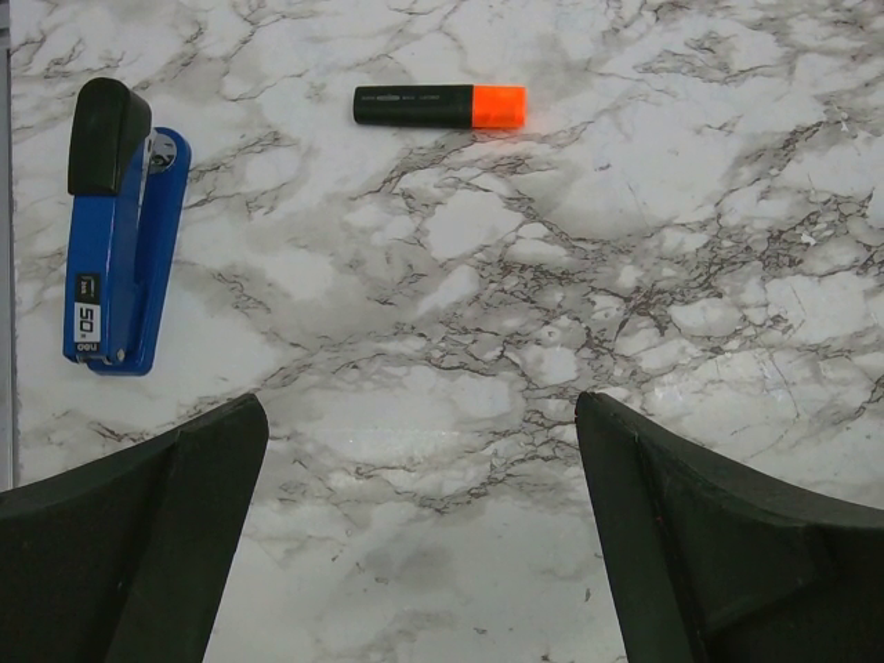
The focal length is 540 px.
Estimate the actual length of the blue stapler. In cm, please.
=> 14.6cm.
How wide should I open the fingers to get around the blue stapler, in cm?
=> 5.4cm.
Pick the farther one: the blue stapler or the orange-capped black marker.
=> The orange-capped black marker.
